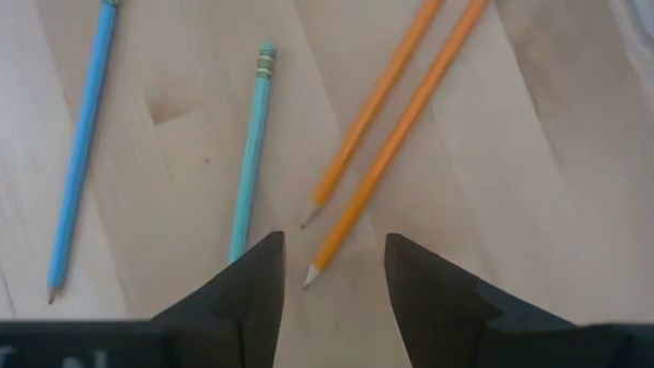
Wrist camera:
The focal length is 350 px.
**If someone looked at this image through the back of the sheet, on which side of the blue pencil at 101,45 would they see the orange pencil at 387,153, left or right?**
left

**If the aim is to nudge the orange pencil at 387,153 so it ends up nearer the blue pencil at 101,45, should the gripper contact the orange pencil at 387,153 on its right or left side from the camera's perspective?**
right

